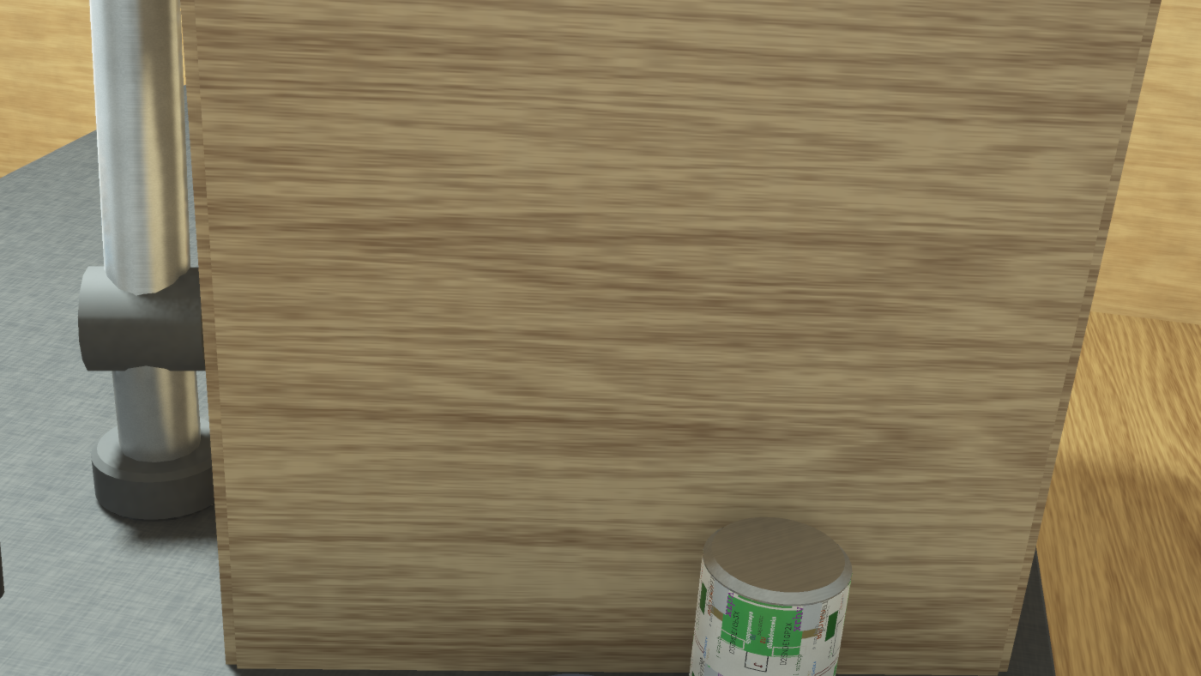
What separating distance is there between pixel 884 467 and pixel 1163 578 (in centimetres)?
168.4

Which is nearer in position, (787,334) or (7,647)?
(787,334)

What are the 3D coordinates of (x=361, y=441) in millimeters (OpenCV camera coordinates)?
(-120, 52, 690)

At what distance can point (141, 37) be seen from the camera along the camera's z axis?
2.580 feet

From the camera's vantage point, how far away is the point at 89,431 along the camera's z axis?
966 millimetres

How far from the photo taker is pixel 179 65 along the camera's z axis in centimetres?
81.2

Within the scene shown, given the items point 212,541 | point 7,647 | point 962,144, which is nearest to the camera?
point 962,144

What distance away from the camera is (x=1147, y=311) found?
315.5cm

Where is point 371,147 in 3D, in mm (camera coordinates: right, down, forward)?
(-104, -87, 626)

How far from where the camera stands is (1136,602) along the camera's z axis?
6.970ft

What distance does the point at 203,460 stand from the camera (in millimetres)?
872

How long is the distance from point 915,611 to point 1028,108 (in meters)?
0.284

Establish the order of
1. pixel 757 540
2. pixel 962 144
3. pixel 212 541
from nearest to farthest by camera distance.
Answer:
1. pixel 962 144
2. pixel 757 540
3. pixel 212 541

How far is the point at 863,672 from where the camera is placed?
772 mm

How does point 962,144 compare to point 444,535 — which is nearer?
point 962,144

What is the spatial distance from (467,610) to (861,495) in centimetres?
21.9

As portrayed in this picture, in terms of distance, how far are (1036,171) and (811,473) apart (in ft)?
0.622

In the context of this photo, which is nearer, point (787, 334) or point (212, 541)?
point (787, 334)

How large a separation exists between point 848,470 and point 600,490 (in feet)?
0.425

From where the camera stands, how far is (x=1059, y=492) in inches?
95.10

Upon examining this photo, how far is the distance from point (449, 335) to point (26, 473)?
15.80 inches

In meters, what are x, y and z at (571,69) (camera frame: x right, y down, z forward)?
(-0.013, -0.121, 0.616)

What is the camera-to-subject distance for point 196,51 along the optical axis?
0.606 m
